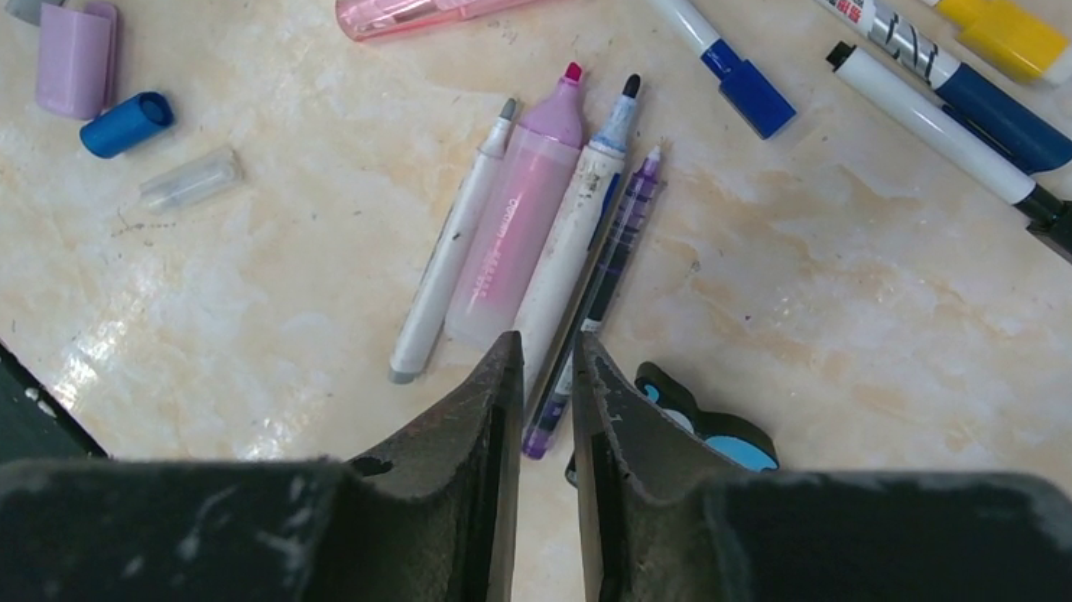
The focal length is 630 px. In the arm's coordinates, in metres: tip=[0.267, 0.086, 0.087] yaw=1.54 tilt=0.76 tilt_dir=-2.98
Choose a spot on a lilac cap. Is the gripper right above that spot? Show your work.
Lilac cap: pixel (74, 58)
Going straight down, the gripper lands at: (586, 296)
Offset right in the picture: about -0.191 m
Offset up in the picture: about 0.083 m
Picture right, in the arm's axes = (cos(yaw), sin(yaw)) = (cos(1.54), sin(1.54)) = (0.031, 1.000)
Picture up, in the arm's axes = (-sin(yaw), cos(yaw)) = (-1.000, 0.031)
Move = offset right * picture right + offset up * picture up = -0.191 * (0.031, 1.000) + 0.083 * (-1.000, 0.031) = (-0.089, -0.188) m
New position = tip + move = (0.267, 0.086) + (-0.089, -0.188) = (0.178, -0.102) m
Length of the move = sqrt((-0.089)^2 + (-0.188)^2) = 0.208 m
Lined up (within 0.02 m)? 0.208 >= 0.02, so no
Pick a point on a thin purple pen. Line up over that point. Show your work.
Thin purple pen: pixel (611, 269)
Going straight down, the gripper lands at: (586, 296)
Offset right in the picture: about 0.009 m
Offset up in the picture: about 0.010 m
Picture right, in the arm's axes = (cos(yaw), sin(yaw)) = (cos(1.54), sin(1.54)) = (0.031, 1.000)
Picture up, in the arm's axes = (-sin(yaw), cos(yaw)) = (-1.000, 0.031)
Move = offset right * picture right + offset up * picture up = 0.009 * (0.031, 1.000) + 0.010 * (-1.000, 0.031) = (-0.010, 0.009) m
New position = tip + move = (0.267, 0.086) + (-0.010, 0.009) = (0.257, 0.095) m
Length of the move = sqrt((-0.010)^2 + 0.009^2) = 0.013 m
Lined up to begin with (within 0.02 m)? 0.013 < 0.02, so yes
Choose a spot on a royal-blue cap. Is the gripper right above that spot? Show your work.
Royal-blue cap: pixel (747, 91)
Going straight down, the gripper lands at: (586, 296)
Offset right in the picture: about 0.050 m
Offset up in the picture: about 0.067 m
Picture right, in the arm's axes = (cos(yaw), sin(yaw)) = (cos(1.54), sin(1.54)) = (0.031, 1.000)
Picture up, in the arm's axes = (-sin(yaw), cos(yaw)) = (-1.000, 0.031)
Move = offset right * picture right + offset up * picture up = 0.050 * (0.031, 1.000) + 0.067 * (-1.000, 0.031) = (-0.065, 0.052) m
New position = tip + move = (0.267, 0.086) + (-0.065, 0.052) = (0.202, 0.138) m
Length of the move = sqrt((-0.065)^2 + 0.052^2) = 0.083 m
Lined up (within 0.02 m)? 0.083 >= 0.02, so no
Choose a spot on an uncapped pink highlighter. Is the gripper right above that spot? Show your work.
Uncapped pink highlighter: pixel (509, 234)
Going straight down, the gripper lands at: (586, 296)
Offset right in the picture: about -0.026 m
Offset up in the picture: about 0.021 m
Picture right, in the arm's axes = (cos(yaw), sin(yaw)) = (cos(1.54), sin(1.54)) = (0.031, 1.000)
Picture up, in the arm's axes = (-sin(yaw), cos(yaw)) = (-1.000, 0.031)
Move = offset right * picture right + offset up * picture up = -0.026 * (0.031, 1.000) + 0.021 * (-1.000, 0.031) = (-0.022, -0.025) m
New position = tip + move = (0.267, 0.086) + (-0.022, -0.025) = (0.245, 0.061) m
Length of the move = sqrt((-0.022)^2 + (-0.025)^2) = 0.033 m
Lined up (within 0.02 m)? 0.033 >= 0.02, so no
